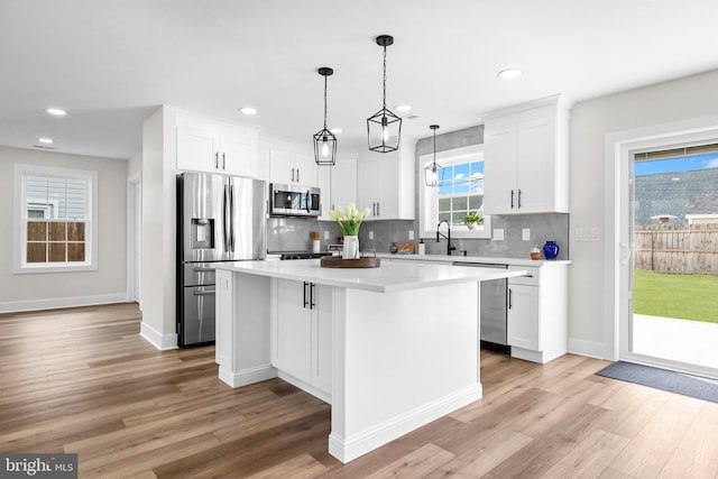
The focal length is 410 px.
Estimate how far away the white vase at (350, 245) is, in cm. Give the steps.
Edges: (350, 235), (350, 259)
Physical size ≈ 16.4 cm
Size in pixels = 259 - 235 = 24 px
Depth = focal length × physical size / size in pixels = 410 × 16.4 / 24 = 280.2 cm
